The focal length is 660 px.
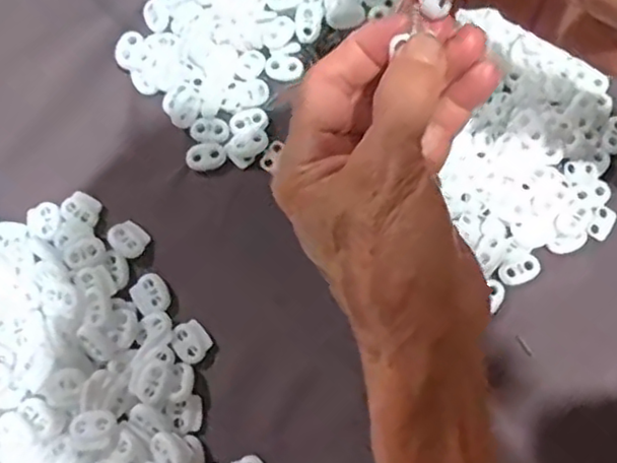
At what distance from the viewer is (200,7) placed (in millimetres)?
384

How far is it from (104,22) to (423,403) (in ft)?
1.011

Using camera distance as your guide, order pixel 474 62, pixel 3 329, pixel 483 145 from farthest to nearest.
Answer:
pixel 483 145 > pixel 3 329 > pixel 474 62

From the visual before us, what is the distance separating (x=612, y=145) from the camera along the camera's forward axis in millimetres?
374

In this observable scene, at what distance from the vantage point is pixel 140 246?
0.363 m

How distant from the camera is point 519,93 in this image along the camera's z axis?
1.226 ft

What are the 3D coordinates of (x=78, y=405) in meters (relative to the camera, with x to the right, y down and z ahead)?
(-0.115, 0.087, 0.330)

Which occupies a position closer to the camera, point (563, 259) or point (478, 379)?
point (478, 379)

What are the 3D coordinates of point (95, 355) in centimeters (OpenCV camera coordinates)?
(-11.1, 6.5, 34.4)

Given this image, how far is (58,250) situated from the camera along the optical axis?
0.356m

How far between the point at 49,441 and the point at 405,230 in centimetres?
22.1

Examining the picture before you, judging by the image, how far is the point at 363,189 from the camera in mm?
211

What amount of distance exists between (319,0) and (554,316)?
222mm

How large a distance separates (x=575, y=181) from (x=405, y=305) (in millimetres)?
209

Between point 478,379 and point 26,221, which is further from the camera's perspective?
point 26,221

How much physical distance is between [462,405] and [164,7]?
287 millimetres

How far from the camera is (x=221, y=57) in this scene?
382 millimetres

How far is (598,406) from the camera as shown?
34.6 centimetres

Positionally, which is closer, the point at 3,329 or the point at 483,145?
the point at 3,329

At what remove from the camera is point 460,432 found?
22.5 centimetres

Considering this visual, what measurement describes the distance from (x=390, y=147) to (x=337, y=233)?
0.033m

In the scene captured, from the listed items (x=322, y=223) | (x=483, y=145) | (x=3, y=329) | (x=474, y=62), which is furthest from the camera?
(x=483, y=145)

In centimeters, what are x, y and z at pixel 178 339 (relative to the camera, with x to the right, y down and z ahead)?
(-7.0, 5.8, 35.2)
